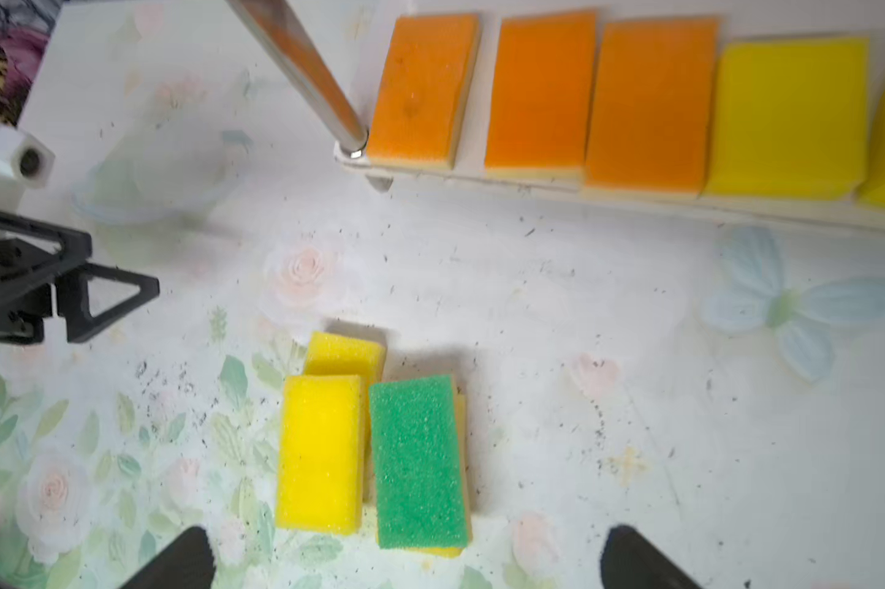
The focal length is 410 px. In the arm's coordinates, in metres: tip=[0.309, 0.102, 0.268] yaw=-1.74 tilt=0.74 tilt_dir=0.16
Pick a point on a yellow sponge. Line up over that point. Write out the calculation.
Yellow sponge: pixel (320, 454)
Where the gripper would land: (501, 451)
Offset right in the image ≈ -0.140 m
Offset up in the image ≈ -0.003 m
Image right, in the arm's axes = (cos(yaw), sin(yaw)) = (cos(-1.74), sin(-1.74)) = (-0.168, -0.986)
Image up, in the arm's axes = (-sin(yaw), cos(yaw)) = (0.986, -0.168)
Move = offset right × image right + offset up × image up = -0.140 × (-0.168, -0.986) + (-0.003) × (0.986, -0.168) = (0.021, 0.139) m
Target = tip + move = (0.309, 0.102) + (0.021, 0.139) = (0.330, 0.241) m
Length of the move = √(0.021² + 0.139²) = 0.141 m
Lined up before the move (within 0.02 m)? 0.141 ≥ 0.02, so no
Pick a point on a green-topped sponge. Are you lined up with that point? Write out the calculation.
Green-topped sponge: pixel (419, 460)
Where the gripper would land: (501, 451)
Offset right in the image ≈ -0.058 m
Offset up in the image ≈ -0.004 m
Image right, in the arm's axes = (cos(yaw), sin(yaw)) = (cos(-1.74), sin(-1.74)) = (-0.168, -0.986)
Image up, in the arm's axes = (-sin(yaw), cos(yaw)) = (0.986, -0.168)
Move = offset right × image right + offset up × image up = -0.058 × (-0.168, -0.986) + (-0.004) × (0.986, -0.168) = (0.006, 0.058) m
Target = tip + move = (0.309, 0.102) + (0.006, 0.058) = (0.315, 0.160) m
Length of the move = √(0.006² + 0.058²) = 0.058 m
Lined up (within 0.02 m)? 0.058 ≥ 0.02, so no
